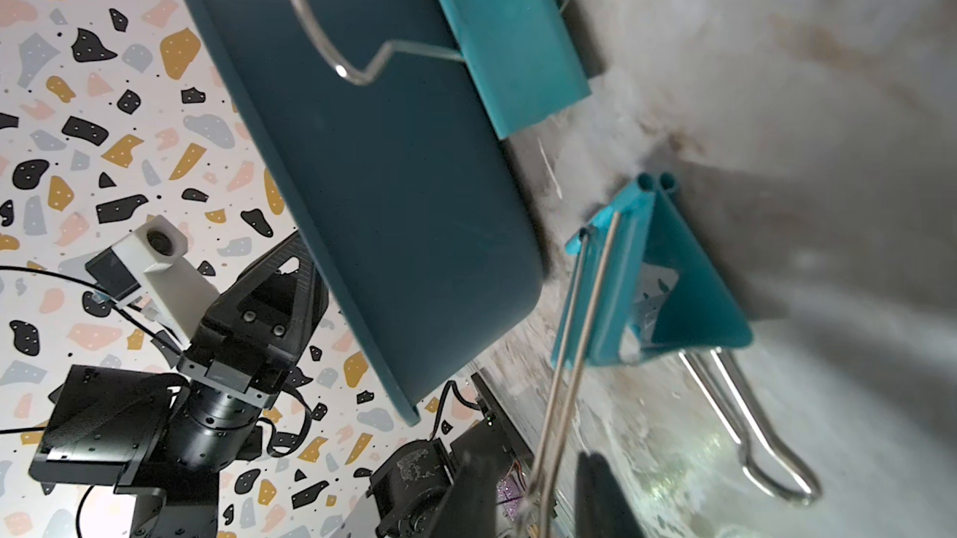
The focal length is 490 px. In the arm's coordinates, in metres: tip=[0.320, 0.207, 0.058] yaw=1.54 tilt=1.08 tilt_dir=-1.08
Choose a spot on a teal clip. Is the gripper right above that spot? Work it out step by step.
Teal clip: at (667, 282)
Where the gripper would land: (708, 358)
Error right in the image ≈ -0.011 m
Error up in the image ≈ 0.025 m
Image right, in the arm's axes = (cos(yaw), sin(yaw)) = (cos(1.54), sin(1.54)) = (0.031, 1.000)
Image up, in the arm's axes = (-sin(yaw), cos(yaw)) = (-1.000, 0.031)
Move = error right × image right + error up × image up = -0.011 × (0.031, 1.000) + 0.025 × (-1.000, 0.031) = (-0.025, -0.010) m
Target = tip + move = (0.320, 0.207) + (-0.025, -0.010) = (0.295, 0.197) m
Length of the move = √((-0.025)² + (-0.010)²) = 0.027 m
Lined up (within 0.02 m)? 0.027 ≥ 0.02, so no
